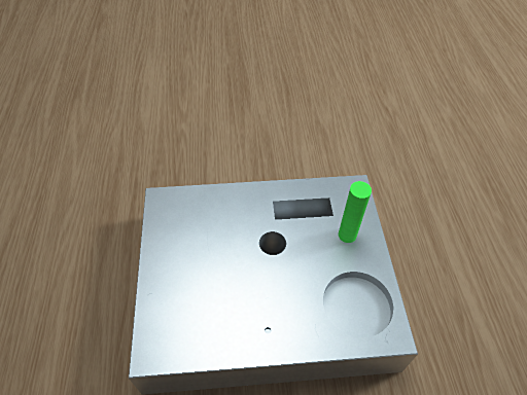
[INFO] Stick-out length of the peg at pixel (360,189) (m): 0.049 meters
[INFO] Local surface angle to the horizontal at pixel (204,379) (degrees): 90 deg
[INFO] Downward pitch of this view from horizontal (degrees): 53 deg
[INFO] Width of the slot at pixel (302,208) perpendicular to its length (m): 0.016 meters
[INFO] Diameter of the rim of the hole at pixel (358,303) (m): 0.042 meters
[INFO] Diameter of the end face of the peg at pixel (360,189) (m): 0.012 meters
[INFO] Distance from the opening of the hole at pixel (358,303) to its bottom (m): 0.008 meters
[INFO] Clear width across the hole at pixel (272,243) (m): 0.018 meters
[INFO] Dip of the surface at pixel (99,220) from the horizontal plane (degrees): 0 deg
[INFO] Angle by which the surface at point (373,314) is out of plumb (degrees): 90 deg
